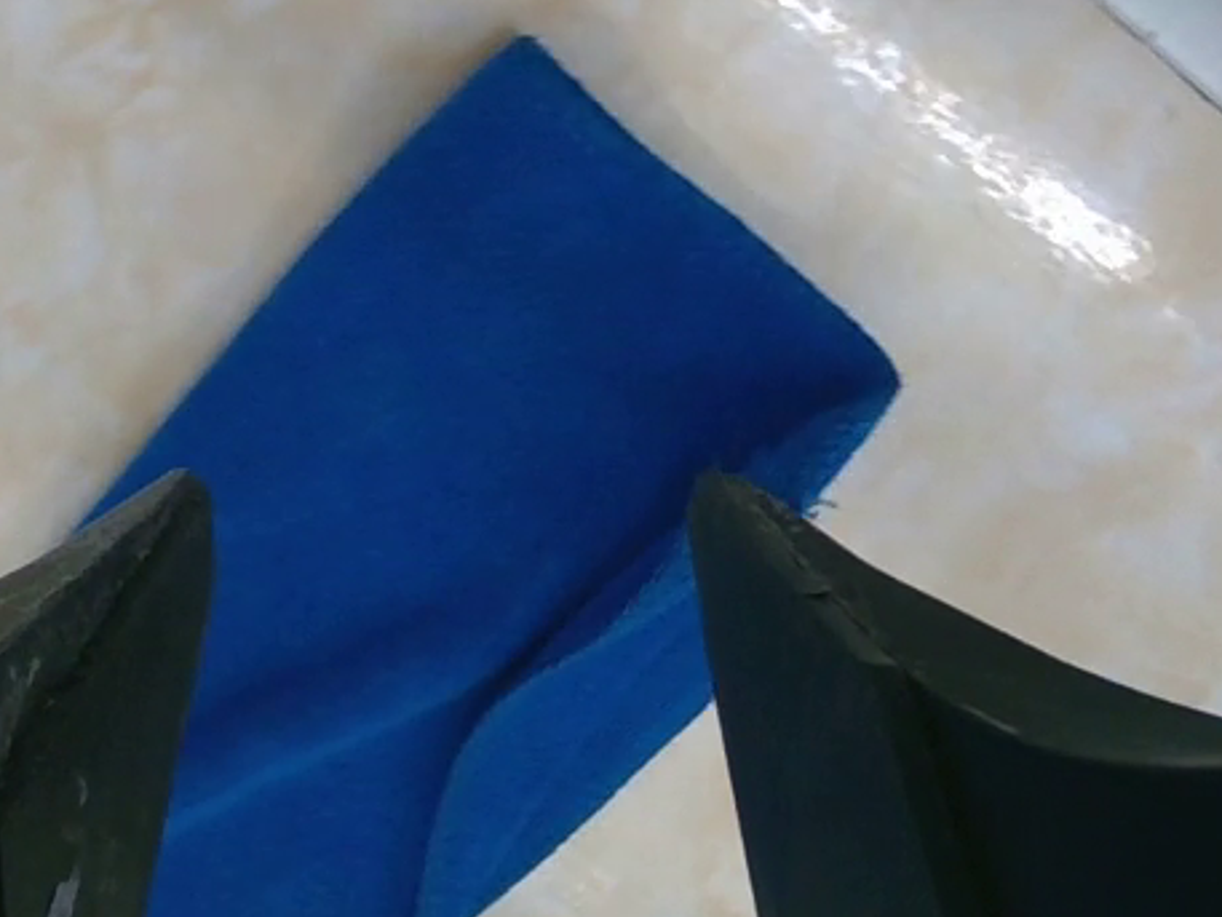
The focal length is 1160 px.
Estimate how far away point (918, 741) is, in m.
0.076
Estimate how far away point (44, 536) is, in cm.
27.1
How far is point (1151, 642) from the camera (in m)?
0.247
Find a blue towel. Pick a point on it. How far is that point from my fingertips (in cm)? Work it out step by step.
Where the fingertips would meet: pixel (459, 493), depth: about 14.9 cm
Blue towel: pixel (533, 340), depth: about 23.6 cm
Forward = object depth - fingertip depth = 23.6 - 14.9 = 8.7 cm
Right of the fingertips: about 1.3 cm
Down from the fingertips: about -1.9 cm
Distance = sqrt(forward^2 + right^2 + down^2) = sqrt(8.7^2 + 1.3^2 + (-1.9)^2) = 9.0 cm
